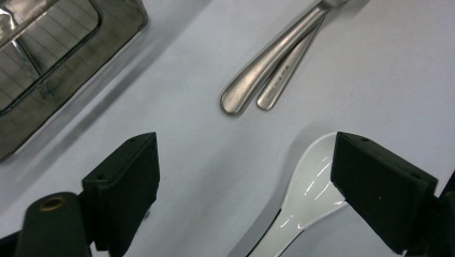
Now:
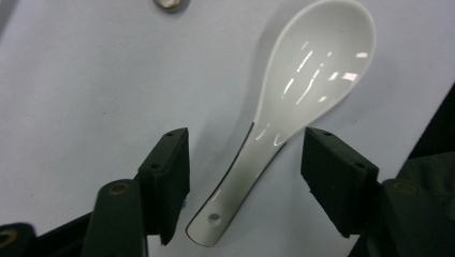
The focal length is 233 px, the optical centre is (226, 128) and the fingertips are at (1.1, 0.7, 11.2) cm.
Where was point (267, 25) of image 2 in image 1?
[297, 136]
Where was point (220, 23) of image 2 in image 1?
[264, 128]
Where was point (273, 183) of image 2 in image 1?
out of view
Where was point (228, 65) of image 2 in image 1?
[265, 160]
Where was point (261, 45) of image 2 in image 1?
[292, 150]
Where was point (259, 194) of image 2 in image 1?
out of view
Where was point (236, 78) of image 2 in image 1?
[270, 171]
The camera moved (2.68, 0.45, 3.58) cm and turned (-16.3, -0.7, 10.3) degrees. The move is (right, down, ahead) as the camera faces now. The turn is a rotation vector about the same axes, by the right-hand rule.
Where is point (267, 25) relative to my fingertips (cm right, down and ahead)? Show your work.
In image 1: (297, 136)
Lens distortion: small
Without the rotation = (297, 136) rotated by (16.3, 0.7, -10.3) degrees = (297, 55)
Shift in x = 297 - 267 = 30 px
Pixels from centre = 297 - 226 = 71 px
Depth = (focal length × move right - pixels from centre × move ahead) / shift = (233 × 2.68 - 71 × 3.58) / 30 = (624.44 - 254.18) / 30 = 370.26 / 30 = 12.3 cm
Right of the camera = (x - centre x) × depth / focal length = (267 - 226) × 12.3 / 233 = 2.2 cm
Down from the camera = (y - centre y) × depth / focal length = (25 - 128) × 12.3 / 233 = -5.4 cm
From the fingertips = (right, down, depth) - fingertips = (2.2, -5.4, 12.3) - (1.1, 0.7, 11.2) = (1.1, -6.1, 1.1) cm
Between the fingers? no
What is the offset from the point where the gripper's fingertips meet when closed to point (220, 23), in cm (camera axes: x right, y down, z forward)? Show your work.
In image 1: (264, 128)
Lens distortion: small
Without the rotation = (264, 128) rotated by (16.3, 0.7, -10.3) degrees = (262, 53)
Shift in x = 262 - 220 = 42 px
Pixels from centre = 262 - 226 = 36 px
Depth = (focal length × move right - pixels from centre × move ahead) / shift = (233 × 2.68 - 36 × 3.58) / 42 = (624.44 - 128.88) / 42 = 495.56 / 42 = 11.8 cm
Right of the camera = (x - centre x) × depth / focal length = (220 - 226) × 11.8 / 233 = -0.3 cm
Down from the camera = (y - centre y) × depth / focal length = (23 - 128) × 11.8 / 233 = -5.3 cm
From the fingertips = (right, down, depth) - fingertips = (-0.3, -5.3, 11.8) - (1.1, 0.7, 11.2) = (-1.4, -6.0, 0.6) cm
Between the fingers? no
